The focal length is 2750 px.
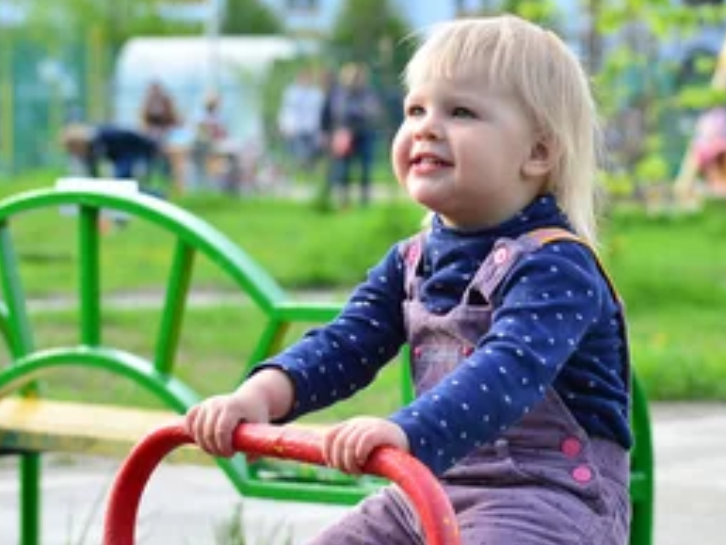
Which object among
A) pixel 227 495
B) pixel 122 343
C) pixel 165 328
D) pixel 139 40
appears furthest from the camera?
pixel 139 40

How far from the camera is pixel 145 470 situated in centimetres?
320

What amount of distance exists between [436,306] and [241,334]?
8853mm

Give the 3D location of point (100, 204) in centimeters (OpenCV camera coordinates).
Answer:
(-51, -13, 542)

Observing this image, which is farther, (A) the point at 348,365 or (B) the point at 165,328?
(B) the point at 165,328

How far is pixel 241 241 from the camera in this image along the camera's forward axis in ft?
68.5

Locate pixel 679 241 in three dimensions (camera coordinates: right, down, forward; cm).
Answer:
(242, -24, 2097)

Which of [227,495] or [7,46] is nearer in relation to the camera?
[227,495]

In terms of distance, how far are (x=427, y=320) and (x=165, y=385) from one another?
73.1 inches

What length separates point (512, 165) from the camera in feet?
10.9

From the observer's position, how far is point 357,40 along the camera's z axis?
206 ft

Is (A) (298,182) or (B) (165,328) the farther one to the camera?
(A) (298,182)

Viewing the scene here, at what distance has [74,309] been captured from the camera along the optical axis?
13.4 metres

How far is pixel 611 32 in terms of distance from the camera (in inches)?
533

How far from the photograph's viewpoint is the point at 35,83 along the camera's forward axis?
40.4 m

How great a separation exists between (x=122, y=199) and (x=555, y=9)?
966 centimetres

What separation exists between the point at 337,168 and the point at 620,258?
46.9 feet

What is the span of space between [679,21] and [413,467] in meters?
11.1

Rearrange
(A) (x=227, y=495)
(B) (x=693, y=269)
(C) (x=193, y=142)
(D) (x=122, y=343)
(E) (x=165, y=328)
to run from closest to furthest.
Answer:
(E) (x=165, y=328), (A) (x=227, y=495), (D) (x=122, y=343), (B) (x=693, y=269), (C) (x=193, y=142)

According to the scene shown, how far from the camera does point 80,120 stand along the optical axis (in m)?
39.6

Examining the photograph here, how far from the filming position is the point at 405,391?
519cm

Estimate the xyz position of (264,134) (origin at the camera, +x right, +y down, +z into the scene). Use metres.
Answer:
(-1.46, -2.05, 40.92)

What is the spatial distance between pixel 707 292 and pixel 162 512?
7139 mm
